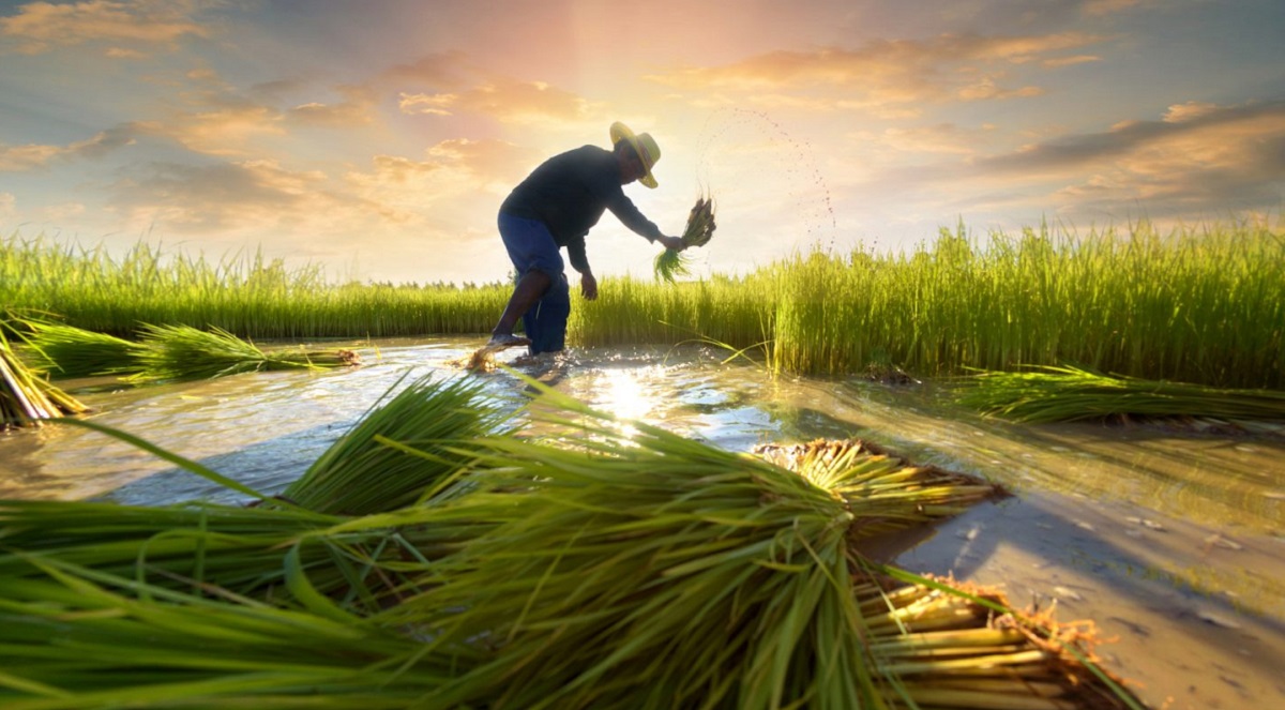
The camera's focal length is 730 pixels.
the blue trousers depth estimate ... 4.02 m.
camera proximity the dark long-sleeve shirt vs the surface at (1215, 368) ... The surface at (1215, 368).
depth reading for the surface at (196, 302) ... 5.89 m.
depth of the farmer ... 4.23 m.
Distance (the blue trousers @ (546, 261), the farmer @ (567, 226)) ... 0.32 m.
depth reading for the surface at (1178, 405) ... 2.29 m.
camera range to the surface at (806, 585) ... 1.11 m.
